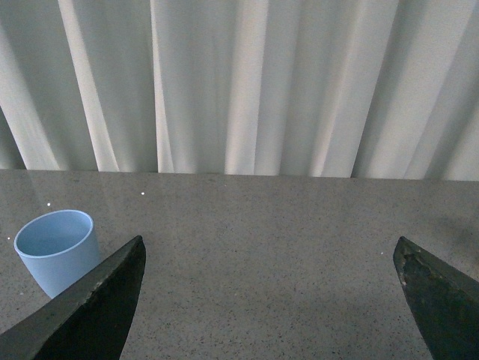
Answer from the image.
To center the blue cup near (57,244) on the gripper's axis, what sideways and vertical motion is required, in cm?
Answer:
Left: 23.9 cm, then down: 18.4 cm
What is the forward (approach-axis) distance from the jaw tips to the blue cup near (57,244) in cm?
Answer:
21.0 cm
